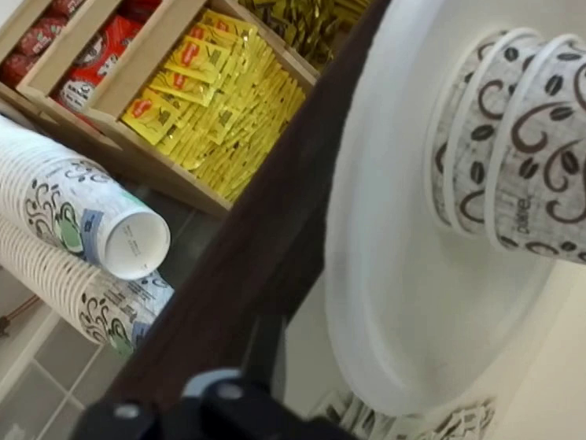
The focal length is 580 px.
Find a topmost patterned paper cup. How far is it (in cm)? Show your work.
Location: (45, 186)
Opposite edges: (24, 228), (66, 148)
Apparent size = √((66 - 24)² + (228 - 148)²) = 90 px
Real size ≈ 7.8 cm
Distance = focal length · real size / apparent size = 580 · 7.8 / 90 = 50.3 cm
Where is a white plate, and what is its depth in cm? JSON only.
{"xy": [433, 295], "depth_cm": 25.3}
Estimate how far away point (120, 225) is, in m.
0.45
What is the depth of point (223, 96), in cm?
54.1
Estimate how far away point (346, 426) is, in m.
0.26
